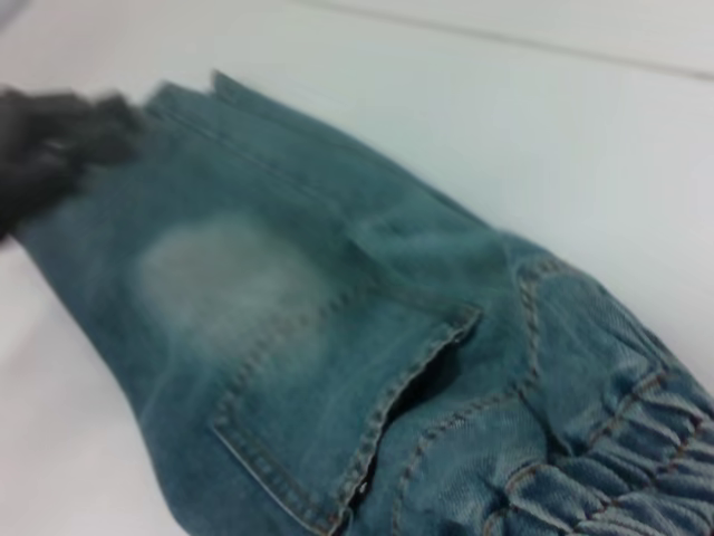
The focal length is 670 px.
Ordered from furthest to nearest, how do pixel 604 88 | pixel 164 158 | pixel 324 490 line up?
pixel 164 158
pixel 604 88
pixel 324 490

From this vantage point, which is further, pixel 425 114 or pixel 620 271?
pixel 425 114

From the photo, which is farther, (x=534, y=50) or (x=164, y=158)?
(x=164, y=158)

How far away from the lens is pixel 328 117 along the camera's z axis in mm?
484

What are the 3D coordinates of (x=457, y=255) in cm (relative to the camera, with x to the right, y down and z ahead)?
(5.1, -0.8, 36.7)

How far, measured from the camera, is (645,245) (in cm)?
33.9

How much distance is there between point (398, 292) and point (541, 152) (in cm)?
11.8

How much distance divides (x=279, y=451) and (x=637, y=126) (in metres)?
0.261

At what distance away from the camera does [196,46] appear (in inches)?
23.79

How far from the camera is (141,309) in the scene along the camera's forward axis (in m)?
0.442

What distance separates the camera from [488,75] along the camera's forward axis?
1.455ft

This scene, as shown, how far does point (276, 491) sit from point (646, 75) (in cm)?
30.8

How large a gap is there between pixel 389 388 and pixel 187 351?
139 mm

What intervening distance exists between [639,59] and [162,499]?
368 millimetres

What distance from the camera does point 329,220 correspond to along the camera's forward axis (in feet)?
1.389

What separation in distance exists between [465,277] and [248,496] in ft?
0.517

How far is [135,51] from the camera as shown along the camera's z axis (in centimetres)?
64.1

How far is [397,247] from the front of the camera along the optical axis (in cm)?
38.7

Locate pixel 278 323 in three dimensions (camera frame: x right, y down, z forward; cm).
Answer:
(-4.9, 3.1, 38.9)

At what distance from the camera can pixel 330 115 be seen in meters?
0.484

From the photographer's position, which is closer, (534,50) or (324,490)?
(324,490)

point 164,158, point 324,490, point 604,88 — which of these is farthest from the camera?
point 164,158

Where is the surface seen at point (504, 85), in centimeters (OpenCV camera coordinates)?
(9.0, -11.7, 43.3)
